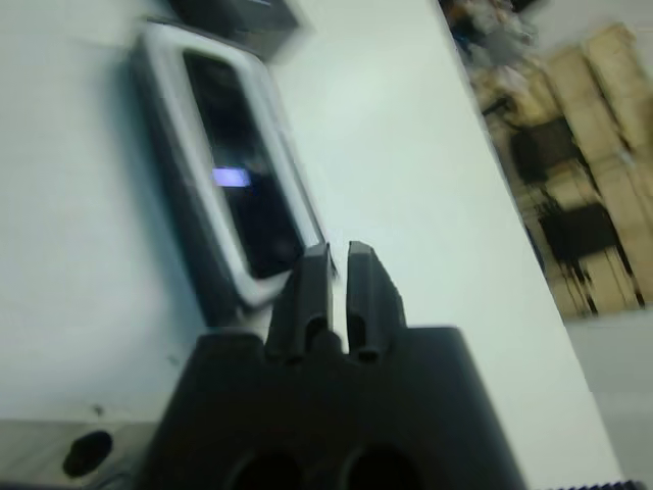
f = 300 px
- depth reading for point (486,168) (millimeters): 443
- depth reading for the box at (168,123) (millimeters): 88
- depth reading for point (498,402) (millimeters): 229
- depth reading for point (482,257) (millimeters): 310
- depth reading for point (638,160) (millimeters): 1851
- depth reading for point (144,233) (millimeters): 93
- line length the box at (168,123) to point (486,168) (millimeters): 455
